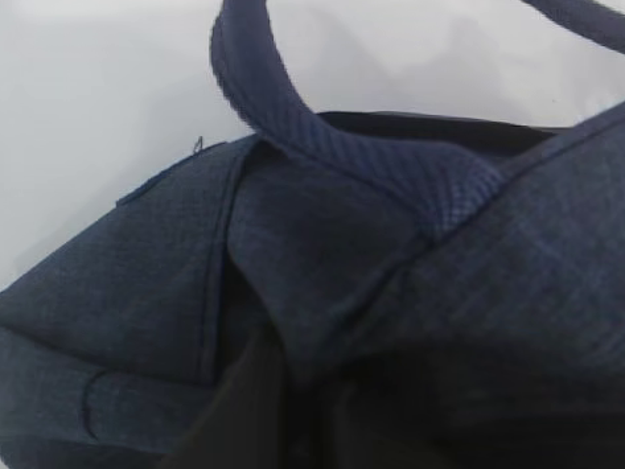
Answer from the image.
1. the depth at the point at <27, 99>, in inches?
11.1 in
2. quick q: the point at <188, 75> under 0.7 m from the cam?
yes
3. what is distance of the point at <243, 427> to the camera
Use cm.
8.3 cm
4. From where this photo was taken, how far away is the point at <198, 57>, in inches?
12.7 in
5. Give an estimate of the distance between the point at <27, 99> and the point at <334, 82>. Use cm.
15.4 cm
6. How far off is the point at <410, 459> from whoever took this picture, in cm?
7.7 cm
